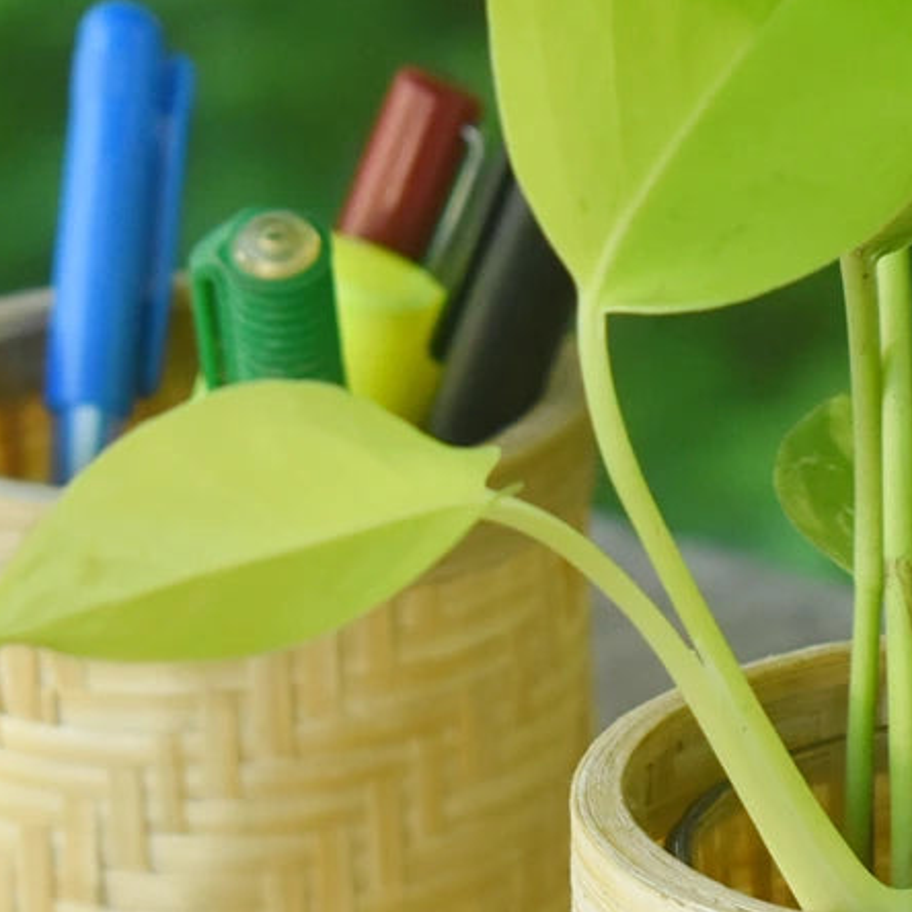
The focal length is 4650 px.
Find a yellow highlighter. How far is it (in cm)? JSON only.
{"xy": [387, 325], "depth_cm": 54.8}
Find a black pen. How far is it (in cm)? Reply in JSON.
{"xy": [500, 321], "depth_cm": 54.3}
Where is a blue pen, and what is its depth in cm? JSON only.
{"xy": [116, 229], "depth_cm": 55.1}
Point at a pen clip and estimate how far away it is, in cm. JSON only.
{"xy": [165, 216], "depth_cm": 56.0}
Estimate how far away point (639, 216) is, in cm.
42.1
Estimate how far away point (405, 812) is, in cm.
53.4
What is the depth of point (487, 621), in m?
0.53
